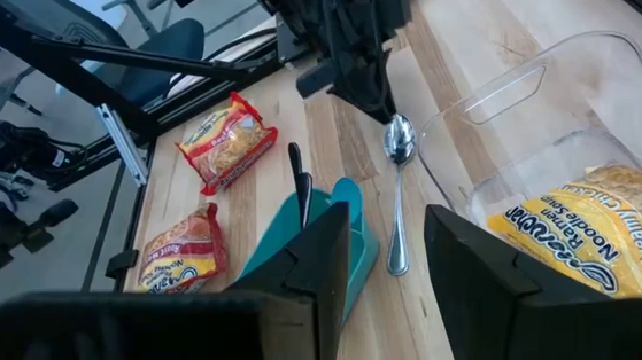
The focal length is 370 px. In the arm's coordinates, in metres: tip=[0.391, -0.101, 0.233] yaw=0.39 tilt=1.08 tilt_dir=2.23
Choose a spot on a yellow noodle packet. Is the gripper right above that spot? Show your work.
Yellow noodle packet: at (594, 228)
Going straight down, the gripper lands at: (504, 354)
Gap right in the picture ~ 0.077 m
Gap up in the picture ~ 0.053 m
Picture right, in the arm's axes = (cos(yaw), sin(yaw)) = (cos(0.39), sin(0.39)) = (0.925, 0.380)
Picture up, in the arm's axes = (-sin(yaw), cos(yaw)) = (-0.380, 0.925)
Move = gap right * picture right + gap up * picture up = 0.077 * (0.925, 0.380) + 0.053 * (-0.380, 0.925) = (0.051, 0.078) m
New position = tip + move = (0.391, -0.101) + (0.051, 0.078) = (0.442, -0.023) m
Length of the move = sqrt(0.051**2 + 0.078**2) = 0.093 m
Lined up (within 0.02 m)? 0.093 >= 0.02, so no
